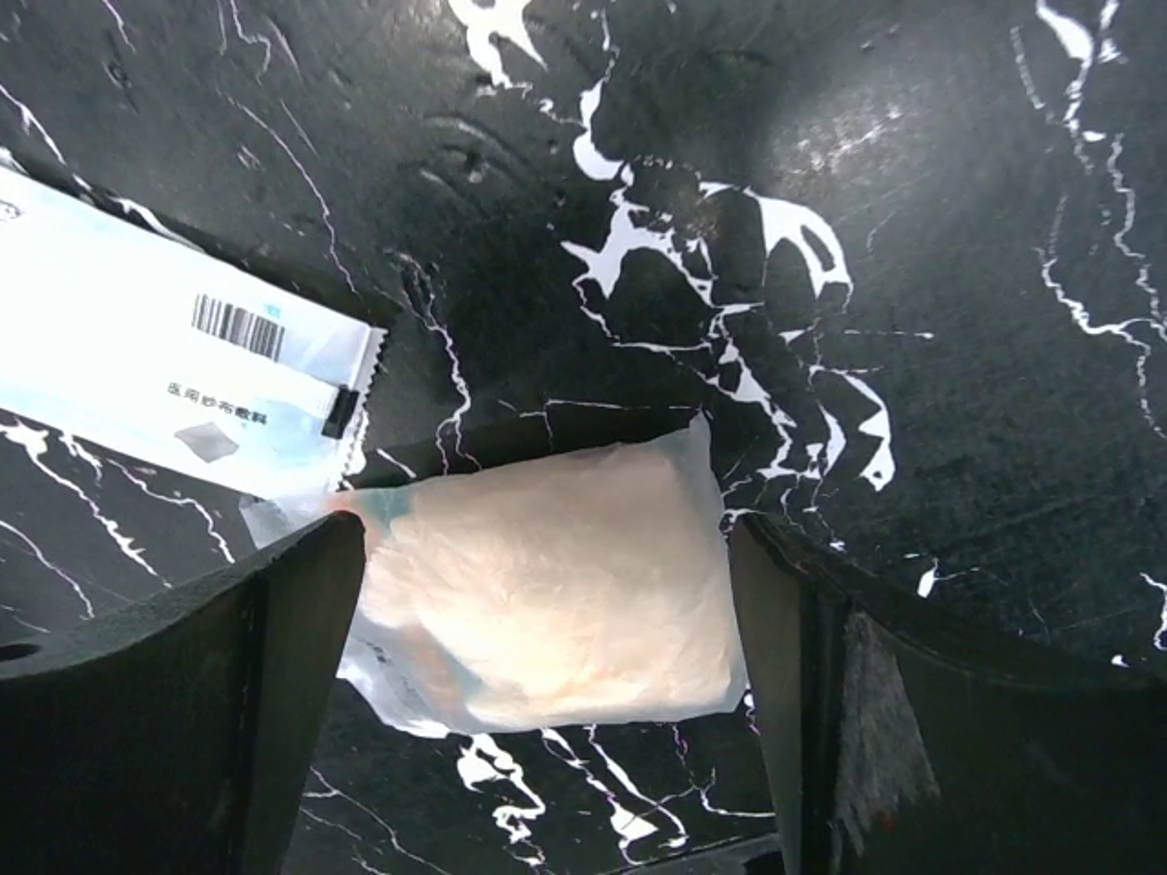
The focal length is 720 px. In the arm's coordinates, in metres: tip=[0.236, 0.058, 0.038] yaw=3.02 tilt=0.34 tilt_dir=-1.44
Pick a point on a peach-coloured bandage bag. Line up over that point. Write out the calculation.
Peach-coloured bandage bag: at (546, 587)
Spot straight below the gripper: (552, 487)
Gap right in the picture ≈ -0.002 m
Gap up in the picture ≈ -0.025 m
Picture right, in the arm's axes = (cos(yaw), sin(yaw)) = (cos(3.02), sin(3.02)) = (-0.993, 0.121)
Picture up, in the arm's axes = (-sin(yaw), cos(yaw)) = (-0.121, -0.993)
Move = gap right · picture right + gap up · picture up = -0.002 · (-0.993, 0.121) + (-0.025) · (-0.121, -0.993) = (0.005, 0.025) m
Goal = tip + move = (0.236, 0.058) + (0.005, 0.025) = (0.241, 0.083) m
Length of the move = √(0.005² + 0.025²) = 0.025 m
Lined up to begin with (within 0.02 m)? 0.025 ≥ 0.02, so no
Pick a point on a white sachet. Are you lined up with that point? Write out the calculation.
White sachet: at (166, 354)
Spot straight below the gripper: (552, 487)
Gap right in the picture ≈ -0.088 m
Gap up in the picture ≈ 0.026 m
Picture right, in the arm's axes = (cos(yaw), sin(yaw)) = (cos(3.02), sin(3.02)) = (-0.993, 0.121)
Picture up, in the arm's axes = (-sin(yaw), cos(yaw)) = (-0.121, -0.993)
Move = gap right · picture right + gap up · picture up = -0.088 · (-0.993, 0.121) + 0.026 · (-0.121, -0.993) = (0.084, -0.036) m
Goal = tip + move = (0.236, 0.058) + (0.084, -0.036) = (0.320, 0.022) m
Length of the move = √(0.084² + (-0.036)²) = 0.091 m
Lined up (within 0.02 m)? 0.091 ≥ 0.02, so no
